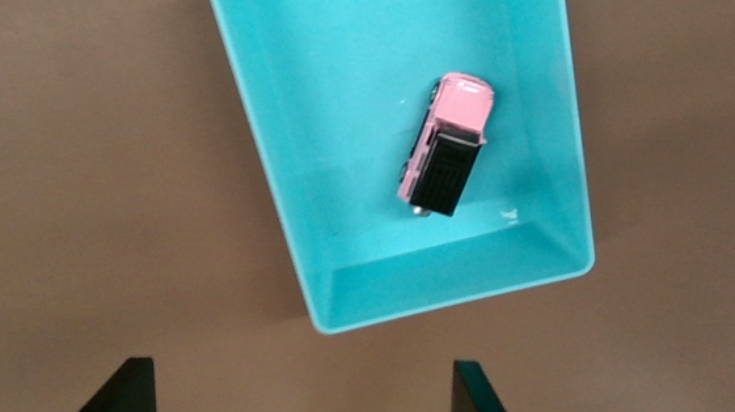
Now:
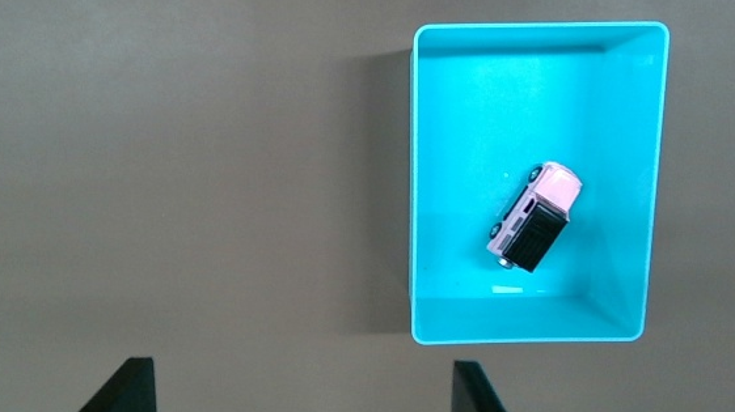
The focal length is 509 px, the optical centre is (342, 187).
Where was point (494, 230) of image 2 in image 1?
[402, 172]
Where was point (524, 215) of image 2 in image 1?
[427, 149]
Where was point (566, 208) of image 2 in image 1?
[479, 127]
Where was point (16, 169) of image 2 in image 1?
out of view
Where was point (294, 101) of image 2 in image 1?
[119, 74]
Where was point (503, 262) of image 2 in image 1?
[417, 209]
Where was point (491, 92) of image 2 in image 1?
[356, 1]
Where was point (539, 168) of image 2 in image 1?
[437, 84]
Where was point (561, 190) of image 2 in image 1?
[467, 106]
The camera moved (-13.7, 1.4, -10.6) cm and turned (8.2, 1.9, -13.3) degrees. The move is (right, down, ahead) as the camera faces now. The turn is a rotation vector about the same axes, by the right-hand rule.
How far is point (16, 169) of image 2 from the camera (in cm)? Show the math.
Same point in image 1: out of view, so can't triangulate
Depth ≈ 57.1 cm
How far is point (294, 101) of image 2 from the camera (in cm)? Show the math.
Same point in image 1: (119, 74)
Lens distortion: small
With the camera's turn undone = (119, 74) rotated by (-8.2, -1.9, 13.3) degrees = (129, 98)
Disparity in x = 129 - 294 = -165 px
Pixels from centre = 129 - 342 = -213 px
Depth = (focal length * move right - pixels from centre * move ahead) / disparity = (509 * (-13.7) - (-213) * (-10.6)) / (-165) = (-6973.3 - 2257.8) / (-165) = -9231.1 / (-165) = 55.9 cm
